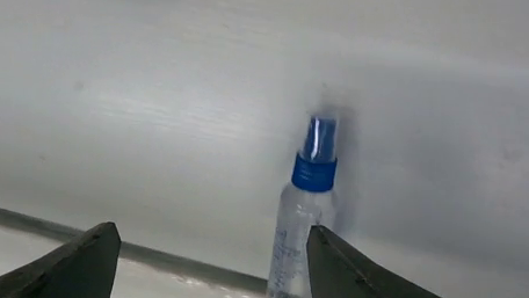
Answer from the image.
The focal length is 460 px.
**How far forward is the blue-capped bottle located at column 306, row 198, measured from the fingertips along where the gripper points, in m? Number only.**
0.08

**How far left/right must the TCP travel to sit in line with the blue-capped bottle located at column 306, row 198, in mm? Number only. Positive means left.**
-51

